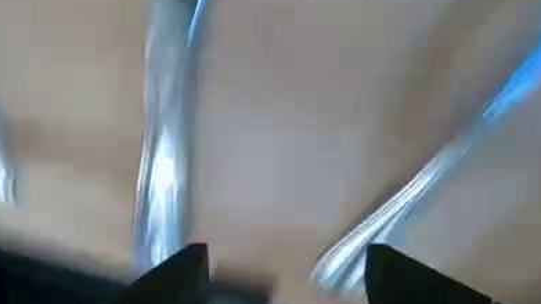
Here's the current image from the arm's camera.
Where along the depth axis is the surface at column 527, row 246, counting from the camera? 0.157 meters
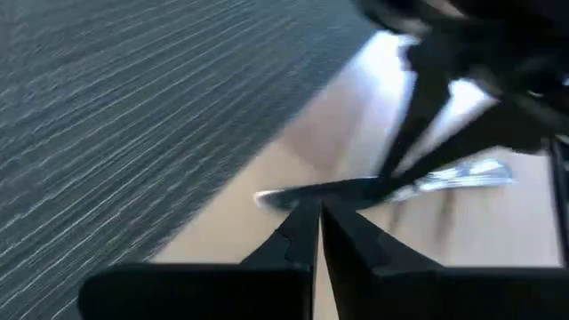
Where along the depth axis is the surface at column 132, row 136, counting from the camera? 0.136 meters
